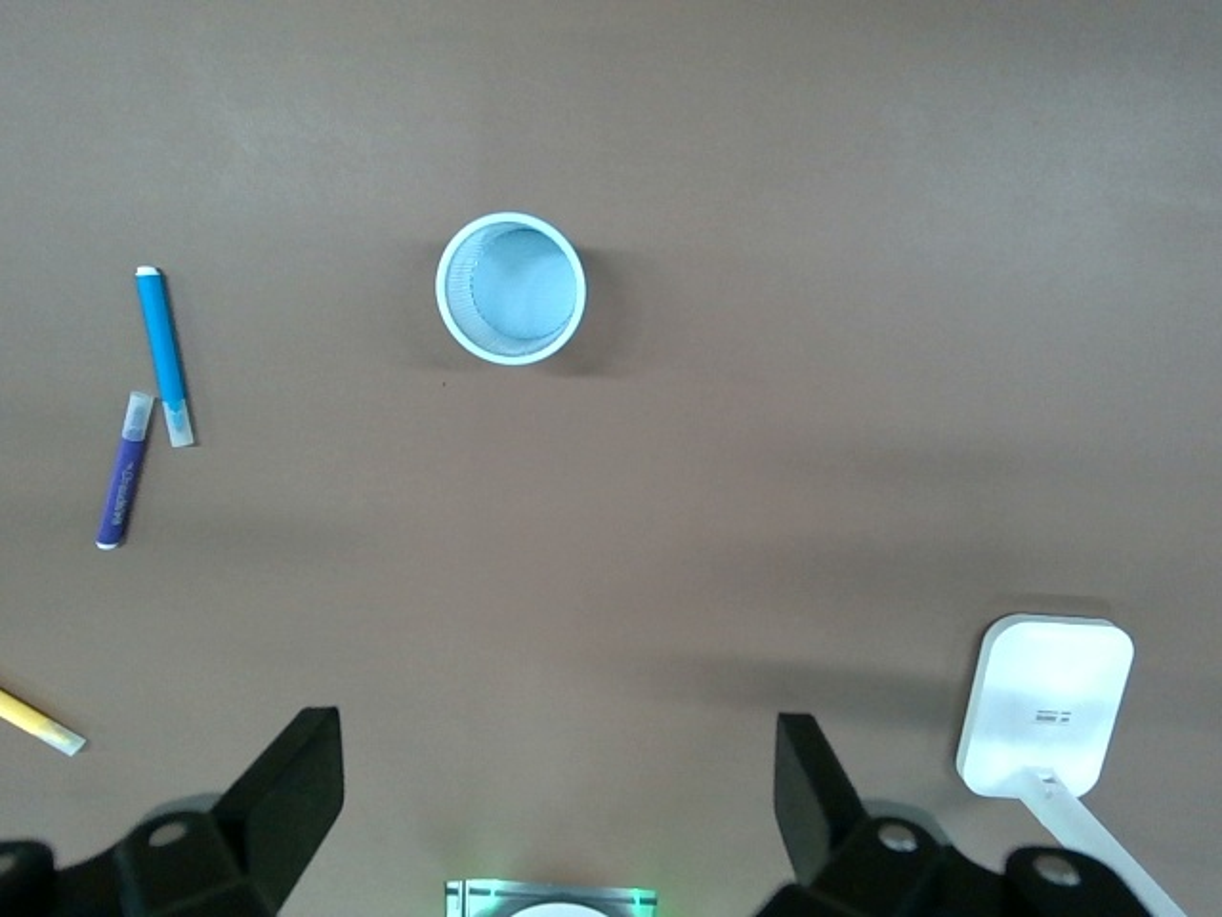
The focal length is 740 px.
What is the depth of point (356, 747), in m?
0.637
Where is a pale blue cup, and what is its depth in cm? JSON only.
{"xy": [510, 287], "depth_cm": 53.3}
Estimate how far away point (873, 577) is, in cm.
59.6
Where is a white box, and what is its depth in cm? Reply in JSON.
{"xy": [1049, 705], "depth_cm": 60.5}
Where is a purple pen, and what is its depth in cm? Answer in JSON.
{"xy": [125, 493], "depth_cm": 57.0}
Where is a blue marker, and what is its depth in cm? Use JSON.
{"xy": [165, 352], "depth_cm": 53.9}
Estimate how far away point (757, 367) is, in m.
0.552
